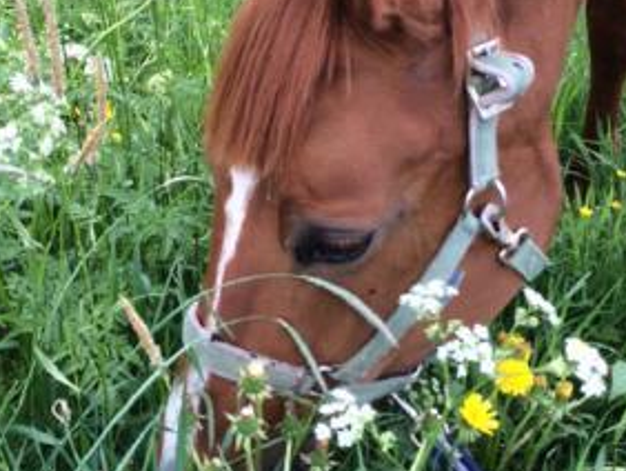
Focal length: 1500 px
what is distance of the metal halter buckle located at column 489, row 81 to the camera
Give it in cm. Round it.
Estimated at 107 cm.
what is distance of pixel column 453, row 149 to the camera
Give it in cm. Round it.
Estimated at 109 cm.
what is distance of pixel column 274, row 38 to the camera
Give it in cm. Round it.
Estimated at 102 cm.
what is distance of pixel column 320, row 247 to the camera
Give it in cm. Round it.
Estimated at 106 cm.
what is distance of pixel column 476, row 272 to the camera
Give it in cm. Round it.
Estimated at 116 cm.
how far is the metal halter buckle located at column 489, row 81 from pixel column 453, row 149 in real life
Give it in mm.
56 mm or so.
